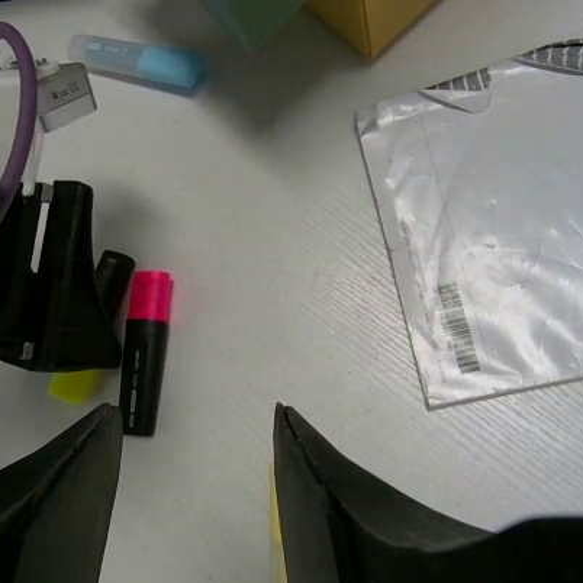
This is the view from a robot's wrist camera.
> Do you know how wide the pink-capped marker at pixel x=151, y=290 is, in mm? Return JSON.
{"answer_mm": 27}
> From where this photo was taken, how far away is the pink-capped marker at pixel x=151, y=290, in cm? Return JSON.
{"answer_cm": 36.2}
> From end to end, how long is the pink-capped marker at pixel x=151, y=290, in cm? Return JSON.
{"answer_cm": 10.3}
